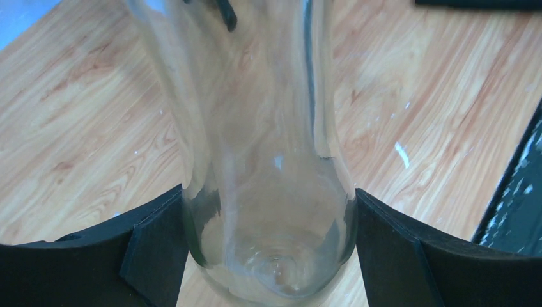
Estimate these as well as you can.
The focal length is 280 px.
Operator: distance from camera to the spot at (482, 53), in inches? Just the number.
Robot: 15.3
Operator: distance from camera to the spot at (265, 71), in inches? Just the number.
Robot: 15.1
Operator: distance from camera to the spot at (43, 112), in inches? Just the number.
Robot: 15.4
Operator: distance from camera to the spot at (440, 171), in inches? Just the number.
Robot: 13.2
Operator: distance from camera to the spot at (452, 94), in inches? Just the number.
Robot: 14.5
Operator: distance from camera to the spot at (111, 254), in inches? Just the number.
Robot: 2.8
